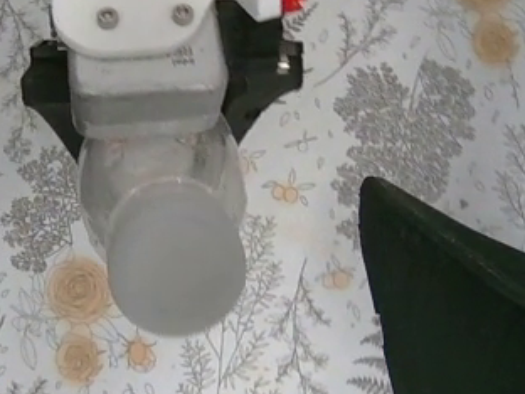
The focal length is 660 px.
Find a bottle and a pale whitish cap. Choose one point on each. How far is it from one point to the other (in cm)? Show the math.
Bottle: pixel (162, 196), depth ≈ 15.6 cm
Pale whitish cap: pixel (175, 255), depth ≈ 15.2 cm
Offset across the image ≈ 1.3 cm
Depth offset = 15.6 - 15.2 = 0.4 cm
Straight-line distance = √(offset across the image² + depth offset²) = √(1.3² + 0.4²) = 1.4 cm
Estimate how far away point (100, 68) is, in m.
0.172
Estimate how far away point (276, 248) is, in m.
0.416
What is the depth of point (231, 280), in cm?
15.3
